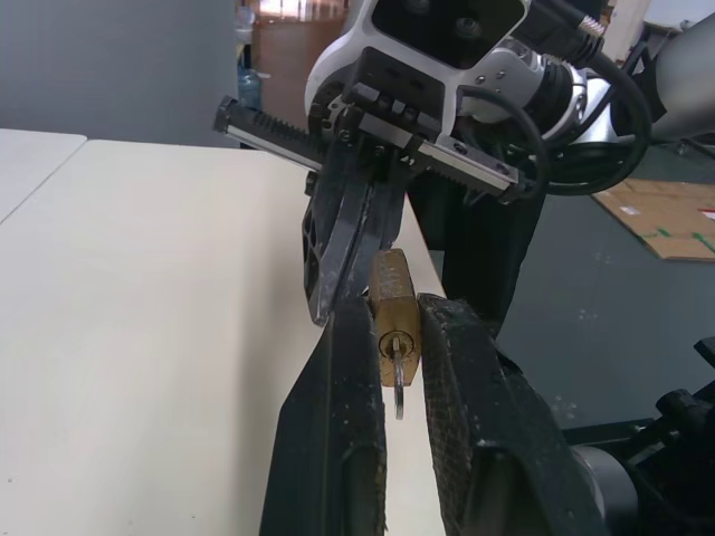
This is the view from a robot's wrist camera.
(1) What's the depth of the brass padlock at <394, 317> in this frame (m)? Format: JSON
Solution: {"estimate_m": 0.094}
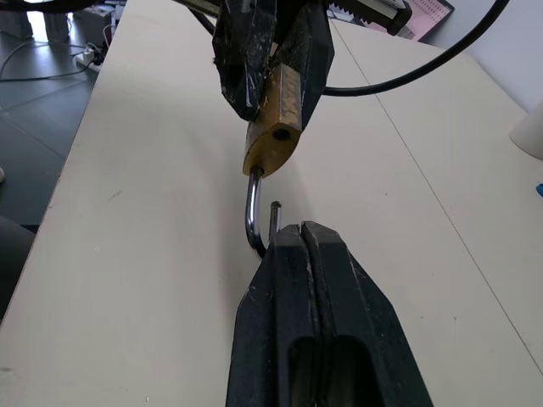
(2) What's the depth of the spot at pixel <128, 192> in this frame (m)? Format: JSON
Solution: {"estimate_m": 0.273}
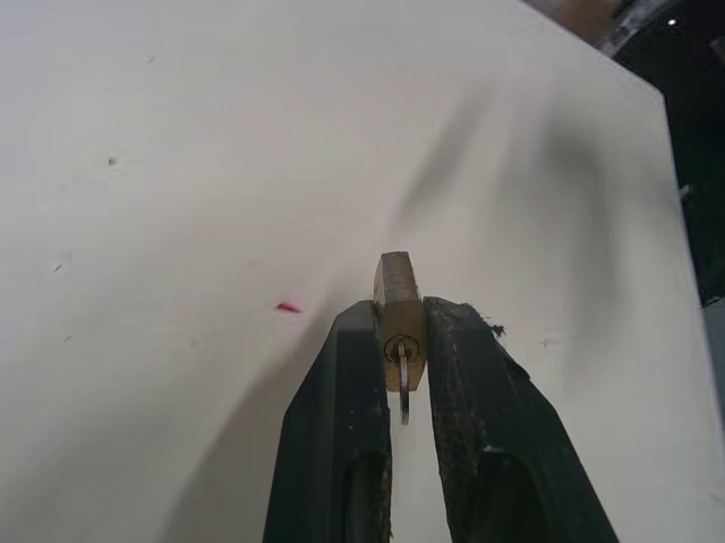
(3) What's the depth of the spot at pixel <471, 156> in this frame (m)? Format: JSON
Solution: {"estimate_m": 0.234}
